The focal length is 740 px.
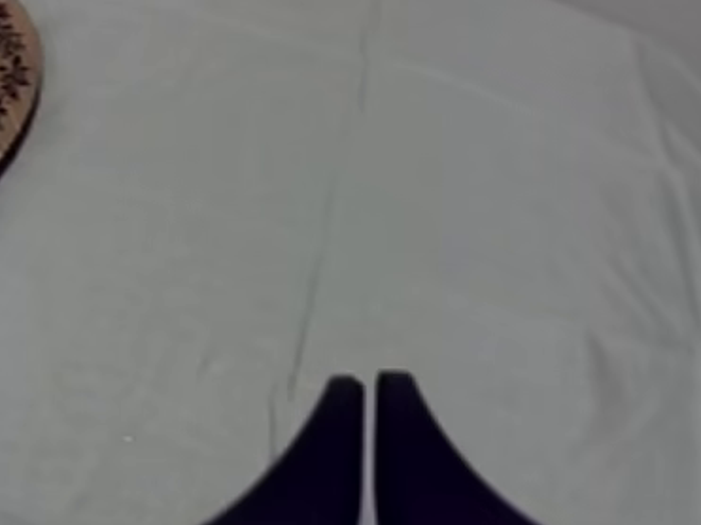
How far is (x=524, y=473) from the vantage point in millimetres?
291

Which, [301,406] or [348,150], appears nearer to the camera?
[301,406]

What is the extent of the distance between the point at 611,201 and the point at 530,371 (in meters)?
0.152

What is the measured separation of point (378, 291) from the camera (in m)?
0.339

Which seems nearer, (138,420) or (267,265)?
(138,420)

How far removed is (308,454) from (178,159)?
0.305 meters

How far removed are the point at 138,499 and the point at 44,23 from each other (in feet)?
1.024

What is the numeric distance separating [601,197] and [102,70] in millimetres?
306

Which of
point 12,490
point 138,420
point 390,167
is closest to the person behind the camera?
point 12,490

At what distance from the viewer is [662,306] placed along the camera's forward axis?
1.229ft

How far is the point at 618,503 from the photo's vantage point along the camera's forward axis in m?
0.286

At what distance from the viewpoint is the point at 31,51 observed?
1.245 ft

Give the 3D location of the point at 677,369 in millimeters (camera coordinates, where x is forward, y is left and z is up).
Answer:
(344, -165, -56)

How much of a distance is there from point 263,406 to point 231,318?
4.5cm

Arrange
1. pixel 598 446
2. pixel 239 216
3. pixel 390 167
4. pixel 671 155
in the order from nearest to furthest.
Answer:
pixel 598 446, pixel 239 216, pixel 390 167, pixel 671 155

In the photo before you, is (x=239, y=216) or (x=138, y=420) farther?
(x=239, y=216)

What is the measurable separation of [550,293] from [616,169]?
5.38 inches

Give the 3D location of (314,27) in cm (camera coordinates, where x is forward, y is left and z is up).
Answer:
(47.8, 2.5, 15.8)

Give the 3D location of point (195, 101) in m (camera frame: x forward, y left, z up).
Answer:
(0.401, 0.088, 0.090)

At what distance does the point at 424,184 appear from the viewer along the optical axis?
39.5 centimetres

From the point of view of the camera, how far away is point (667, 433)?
12.41 inches

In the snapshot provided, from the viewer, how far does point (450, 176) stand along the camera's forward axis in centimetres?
40.4

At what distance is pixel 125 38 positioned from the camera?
0.426 m
